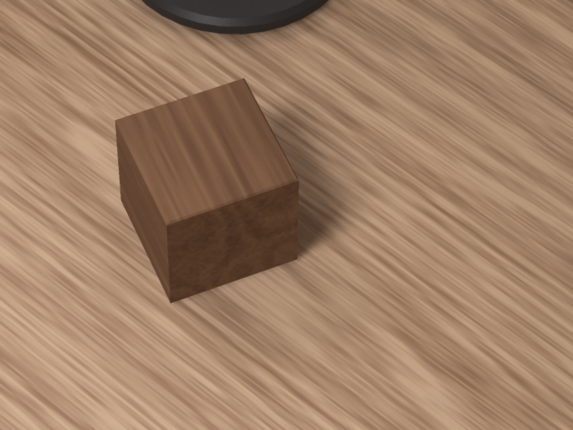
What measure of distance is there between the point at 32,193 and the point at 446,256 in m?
0.136

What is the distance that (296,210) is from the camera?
0.768 meters

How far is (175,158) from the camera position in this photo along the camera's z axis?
760 millimetres

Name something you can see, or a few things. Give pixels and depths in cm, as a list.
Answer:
- cube [208,189]: 75.3 cm

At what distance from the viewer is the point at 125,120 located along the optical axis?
768mm

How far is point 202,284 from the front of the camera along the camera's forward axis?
2.555ft

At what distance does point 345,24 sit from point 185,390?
15.7 cm

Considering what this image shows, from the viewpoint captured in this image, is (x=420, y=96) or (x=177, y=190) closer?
(x=177, y=190)

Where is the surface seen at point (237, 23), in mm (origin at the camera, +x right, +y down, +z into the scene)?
(-17, -65, 839)

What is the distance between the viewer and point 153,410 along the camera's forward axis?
0.758 metres

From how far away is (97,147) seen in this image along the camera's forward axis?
0.816 meters

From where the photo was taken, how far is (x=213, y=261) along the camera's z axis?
2.531ft

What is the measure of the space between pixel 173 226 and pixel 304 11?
12.8 centimetres

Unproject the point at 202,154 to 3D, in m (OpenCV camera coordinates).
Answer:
(-0.026, -0.019, 0.761)

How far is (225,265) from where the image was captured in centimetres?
77.6

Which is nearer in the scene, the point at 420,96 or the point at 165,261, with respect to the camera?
the point at 165,261

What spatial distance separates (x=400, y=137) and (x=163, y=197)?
10.4cm
